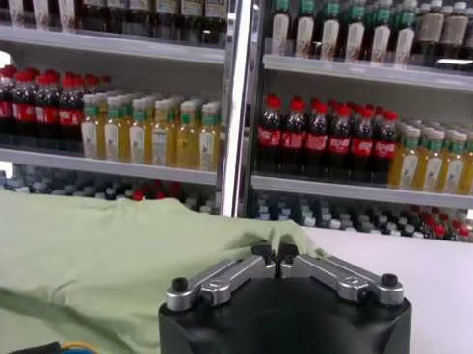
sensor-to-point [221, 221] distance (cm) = 42
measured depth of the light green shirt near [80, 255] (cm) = 34
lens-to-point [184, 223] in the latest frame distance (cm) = 41
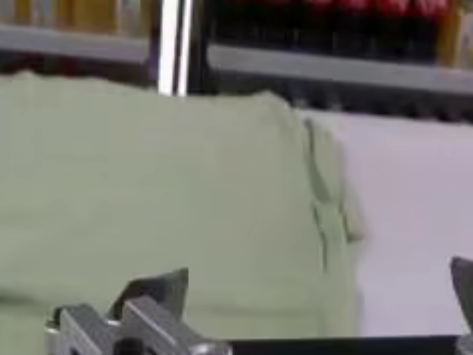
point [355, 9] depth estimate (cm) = 118
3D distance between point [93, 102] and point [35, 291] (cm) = 30
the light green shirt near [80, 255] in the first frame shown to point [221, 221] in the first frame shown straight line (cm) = 16
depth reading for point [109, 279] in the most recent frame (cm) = 40
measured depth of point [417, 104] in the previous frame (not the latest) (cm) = 121
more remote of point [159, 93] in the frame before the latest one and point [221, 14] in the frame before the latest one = point [159, 93] in the frame before the latest one
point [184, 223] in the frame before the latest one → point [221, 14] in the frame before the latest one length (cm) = 76
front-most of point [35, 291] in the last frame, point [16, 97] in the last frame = point [35, 291] in the last frame
